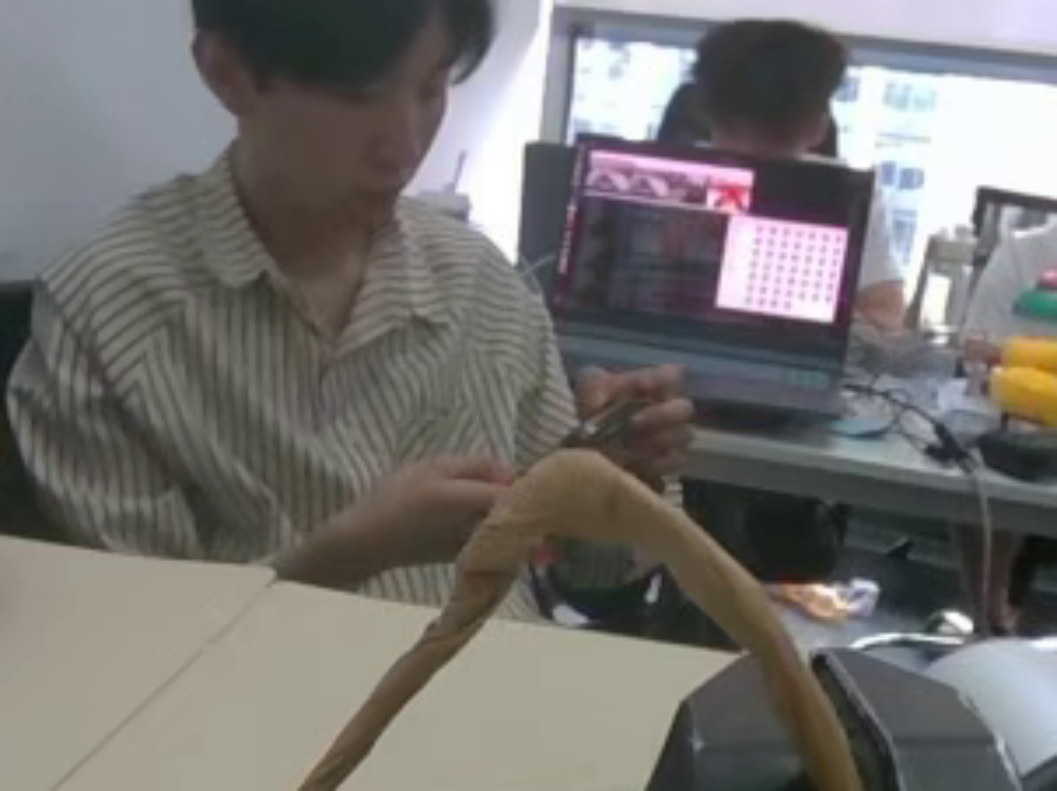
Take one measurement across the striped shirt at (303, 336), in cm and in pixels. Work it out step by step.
True size ≈ 38.6 cm
Edges: (18, 443), (507, 260)
Apparent size = √((507 - 18)² + (443 - 260)²) = 522 px
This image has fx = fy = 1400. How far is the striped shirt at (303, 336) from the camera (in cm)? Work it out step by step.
Depth = focal length · true size / apparent size = 1400 · 38.6 / 522 = 103.5 cm
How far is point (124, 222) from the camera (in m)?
0.984
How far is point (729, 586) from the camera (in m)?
0.082
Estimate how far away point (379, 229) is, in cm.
100.4
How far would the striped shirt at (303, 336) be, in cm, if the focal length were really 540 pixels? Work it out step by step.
Depth = focal length · true size / apparent size = 540 · 38.6 / 522 = 39.9 cm
